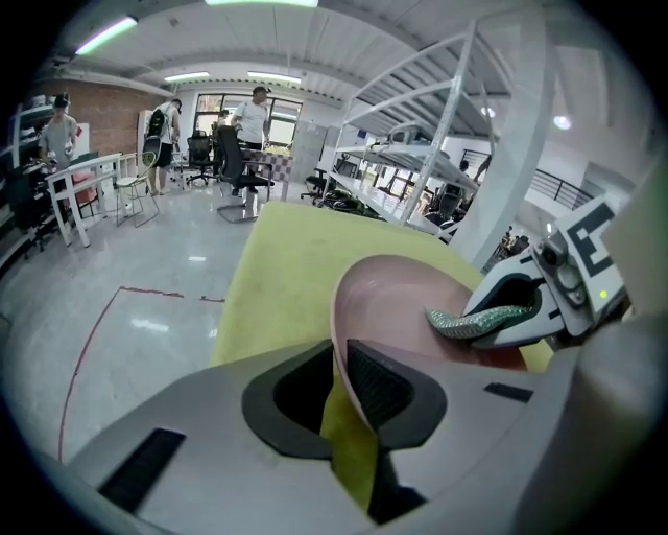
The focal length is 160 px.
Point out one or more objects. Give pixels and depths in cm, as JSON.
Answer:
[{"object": "mat", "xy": [287, 261], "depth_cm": 20.1}]

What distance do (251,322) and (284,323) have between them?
0.096ft

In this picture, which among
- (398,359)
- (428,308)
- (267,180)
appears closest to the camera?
(398,359)

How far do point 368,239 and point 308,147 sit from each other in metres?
5.38

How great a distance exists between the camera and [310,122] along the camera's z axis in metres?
3.76

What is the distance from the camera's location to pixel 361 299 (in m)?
0.15

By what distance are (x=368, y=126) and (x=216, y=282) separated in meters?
2.48

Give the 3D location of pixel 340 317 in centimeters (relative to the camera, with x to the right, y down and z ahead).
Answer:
(0.2, 4.4, 13.2)

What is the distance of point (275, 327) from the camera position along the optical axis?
0.13 metres

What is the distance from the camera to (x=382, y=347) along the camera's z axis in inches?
3.58

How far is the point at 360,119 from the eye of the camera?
59.25 inches

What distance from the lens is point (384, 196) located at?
1574mm

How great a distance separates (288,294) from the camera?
0.16 m

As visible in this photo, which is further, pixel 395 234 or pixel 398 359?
pixel 395 234

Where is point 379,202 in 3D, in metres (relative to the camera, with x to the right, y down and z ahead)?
(0.333, -0.513, 1.201)

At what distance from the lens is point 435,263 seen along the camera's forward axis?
358 mm

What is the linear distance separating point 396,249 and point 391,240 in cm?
4.4

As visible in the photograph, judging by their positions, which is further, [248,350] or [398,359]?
[248,350]
